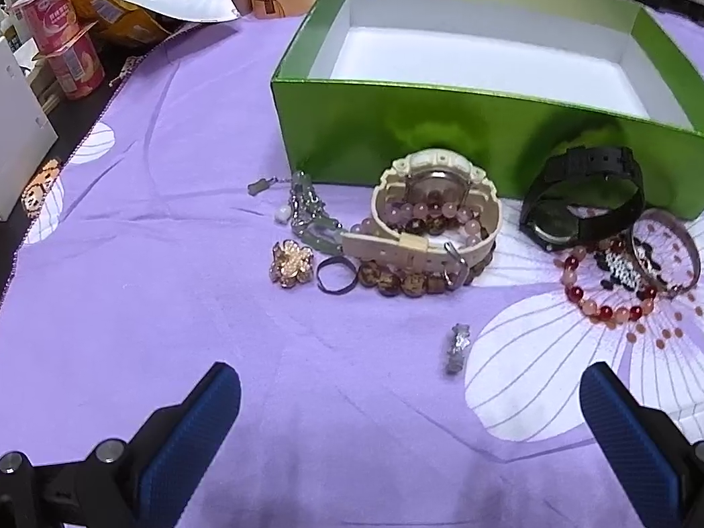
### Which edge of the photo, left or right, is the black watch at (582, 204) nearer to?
Right.

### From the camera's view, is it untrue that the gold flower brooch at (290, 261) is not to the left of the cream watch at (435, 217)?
Yes.

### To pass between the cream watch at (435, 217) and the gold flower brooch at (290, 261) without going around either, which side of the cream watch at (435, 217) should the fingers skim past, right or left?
Left.

